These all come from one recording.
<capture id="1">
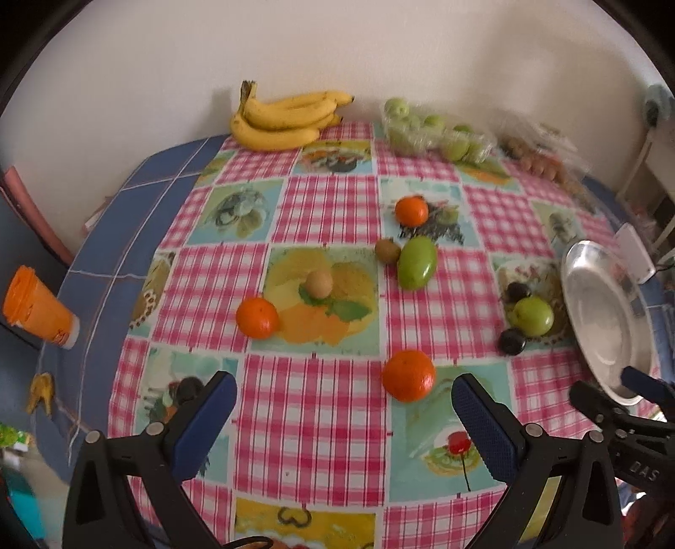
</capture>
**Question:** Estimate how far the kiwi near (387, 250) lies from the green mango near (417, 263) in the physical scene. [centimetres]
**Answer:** 3.4 centimetres

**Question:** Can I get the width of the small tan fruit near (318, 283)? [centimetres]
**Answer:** 2.7 centimetres

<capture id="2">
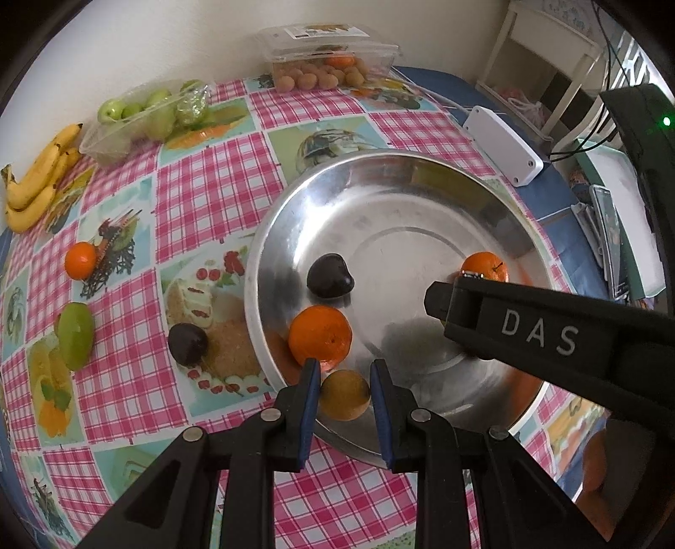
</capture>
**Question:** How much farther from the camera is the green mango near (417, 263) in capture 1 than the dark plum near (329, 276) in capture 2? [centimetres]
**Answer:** 6.4 centimetres

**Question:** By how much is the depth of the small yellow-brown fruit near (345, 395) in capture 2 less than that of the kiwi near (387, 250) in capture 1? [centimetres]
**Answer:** 13.4 centimetres

